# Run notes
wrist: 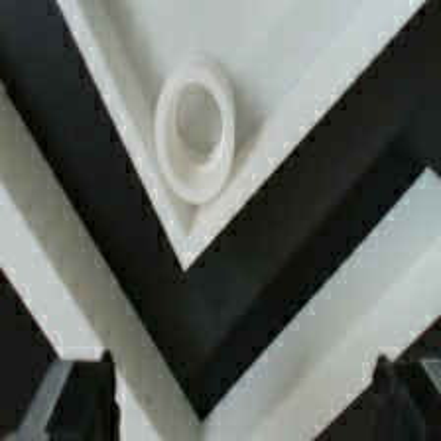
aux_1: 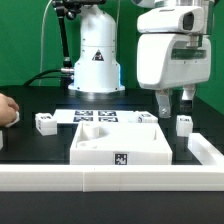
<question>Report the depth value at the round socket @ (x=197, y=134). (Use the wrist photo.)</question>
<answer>It's about 155 mm away.</answer>
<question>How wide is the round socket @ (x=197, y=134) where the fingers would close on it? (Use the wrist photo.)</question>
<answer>Around 36 mm, I'd say.</answer>
